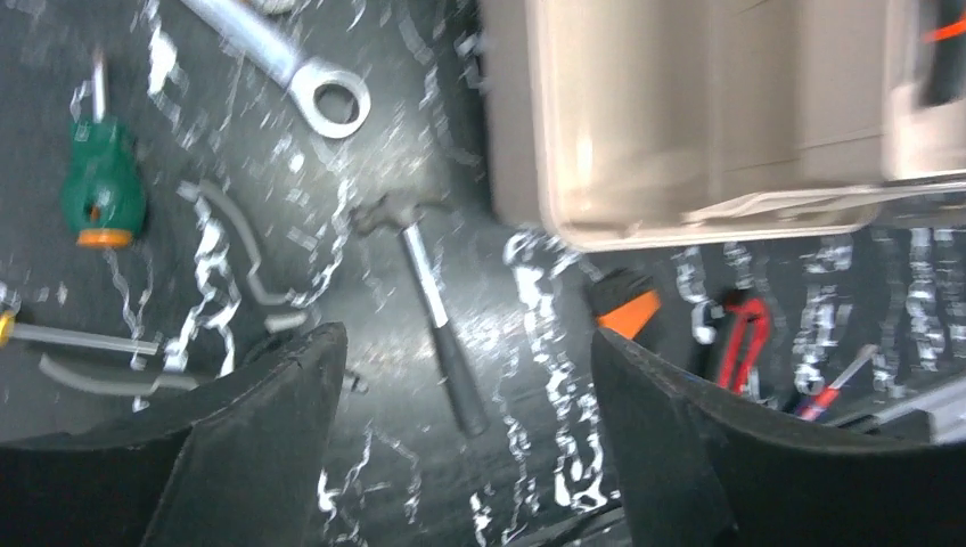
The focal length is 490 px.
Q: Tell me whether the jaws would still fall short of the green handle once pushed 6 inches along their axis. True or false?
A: false
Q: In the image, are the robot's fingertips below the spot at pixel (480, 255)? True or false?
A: true
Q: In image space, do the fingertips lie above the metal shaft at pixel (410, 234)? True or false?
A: false
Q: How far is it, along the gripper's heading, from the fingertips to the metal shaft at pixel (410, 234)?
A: 5.5 inches
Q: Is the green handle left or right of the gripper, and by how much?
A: left: 6.9 inches
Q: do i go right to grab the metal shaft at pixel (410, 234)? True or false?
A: false
